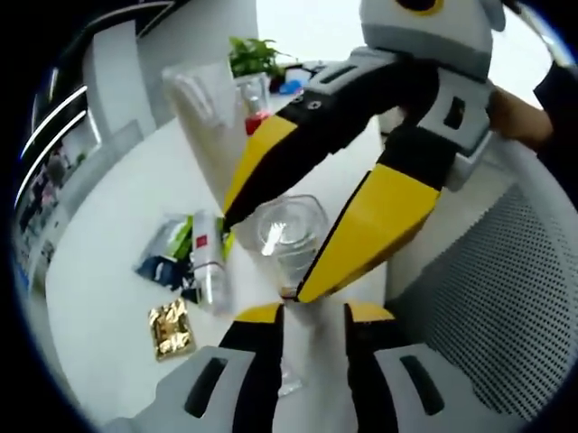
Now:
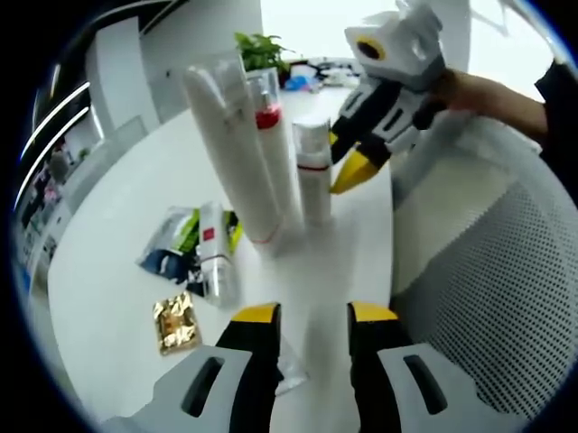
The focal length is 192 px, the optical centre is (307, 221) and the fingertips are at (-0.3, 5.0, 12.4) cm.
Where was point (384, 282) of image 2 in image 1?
[379, 284]
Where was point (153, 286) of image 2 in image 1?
[149, 292]
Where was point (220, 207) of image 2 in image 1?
[213, 215]
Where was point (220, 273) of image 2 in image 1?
[214, 280]
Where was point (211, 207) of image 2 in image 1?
[204, 214]
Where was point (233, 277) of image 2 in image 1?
[226, 284]
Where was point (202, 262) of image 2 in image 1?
[196, 268]
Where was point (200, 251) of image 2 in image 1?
[194, 258]
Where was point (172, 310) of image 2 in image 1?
[167, 317]
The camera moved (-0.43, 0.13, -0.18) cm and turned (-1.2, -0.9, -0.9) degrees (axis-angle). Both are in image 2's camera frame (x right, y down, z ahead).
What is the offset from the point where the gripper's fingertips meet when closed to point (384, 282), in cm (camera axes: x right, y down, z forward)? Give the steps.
Match in image 1: (379, 284)
Lens distortion: small
With the camera's turn undone = (379, 284) rotated by (1.2, 0.9, 0.9) degrees = (381, 281)
Disparity in x = 381 - 384 = -3 px, too small to triangulate
Depth by eye: about 16.9 cm
Right of the camera: about 7.4 cm
Down from the camera: about 5.9 cm
Offset = (right, down, depth) - fingertips = (7.4, 5.9, 16.9) - (-0.3, 5.0, 12.4) = (7.7, 0.9, 4.5) cm
If I closed now, would that point be between the fingertips? no
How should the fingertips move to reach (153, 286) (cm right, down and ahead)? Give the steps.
Match in image 1: (149, 292)
Lens distortion: too large to triangulate
Depth by eye: about 17.2 cm
Right of the camera: about -19.2 cm
Down from the camera: about 8.1 cm
Offset = (right, down, depth) - fingertips = (-19.2, 8.1, 17.2) - (-0.3, 5.0, 12.4) = (-18.9, 3.1, 4.8) cm
If I closed now, would that point be between the fingertips? no
